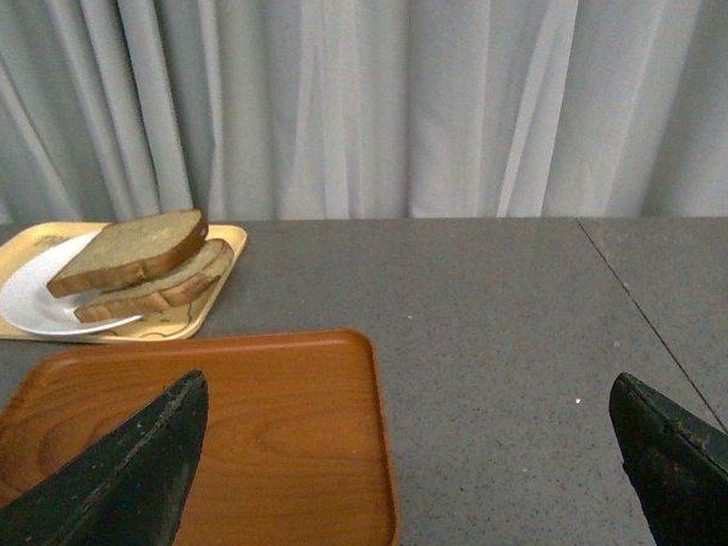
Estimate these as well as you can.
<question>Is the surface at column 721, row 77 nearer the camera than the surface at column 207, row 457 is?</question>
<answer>no</answer>
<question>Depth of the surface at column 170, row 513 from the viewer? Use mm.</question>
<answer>84 mm</answer>
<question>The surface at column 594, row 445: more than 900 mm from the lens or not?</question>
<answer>no</answer>
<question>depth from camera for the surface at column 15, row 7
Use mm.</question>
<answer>561 mm</answer>
